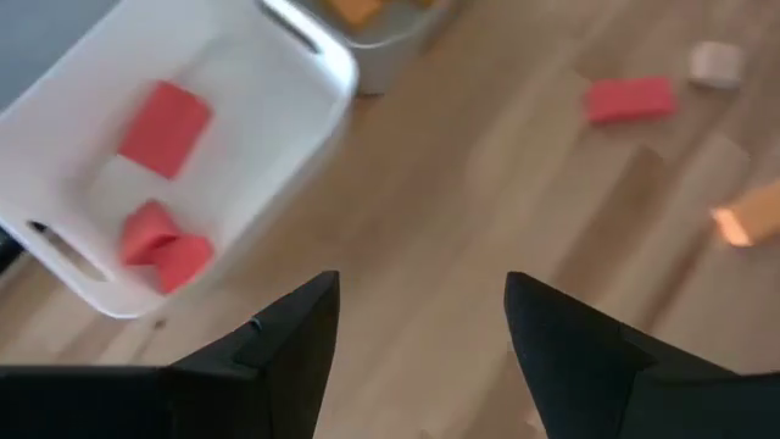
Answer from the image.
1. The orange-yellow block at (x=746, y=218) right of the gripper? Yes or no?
yes
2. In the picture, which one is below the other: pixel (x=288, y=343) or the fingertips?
In the picture, pixel (x=288, y=343) is below the fingertips.
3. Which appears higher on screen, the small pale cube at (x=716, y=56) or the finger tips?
In the shot, the small pale cube at (x=716, y=56) appears higher than the finger tips.
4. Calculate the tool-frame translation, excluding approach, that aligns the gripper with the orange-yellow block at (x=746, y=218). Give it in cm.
You'd move 25.4 cm right and 4.1 cm down.
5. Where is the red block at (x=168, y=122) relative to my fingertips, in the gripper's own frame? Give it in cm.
In the gripper's own frame, the offset from the fingertips to the red block at (x=168, y=122) is 17.1 cm left, 2.7 cm up and 19.1 cm forward.
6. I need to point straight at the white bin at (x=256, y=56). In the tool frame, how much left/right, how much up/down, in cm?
In the gripper's frame, pointing the fingers straight at the white bin at (x=256, y=56) calls for a shift of 11.7 cm left and 7.3 cm up.
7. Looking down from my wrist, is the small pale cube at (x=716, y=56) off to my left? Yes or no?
no
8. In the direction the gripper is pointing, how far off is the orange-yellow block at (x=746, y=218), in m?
About 0.180 m along the axis.
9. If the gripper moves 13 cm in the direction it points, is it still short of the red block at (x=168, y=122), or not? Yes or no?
yes
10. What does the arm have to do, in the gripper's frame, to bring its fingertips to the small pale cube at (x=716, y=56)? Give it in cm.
The gripper should go 24.7 cm right, 7.4 cm up and 24.3 cm forward.
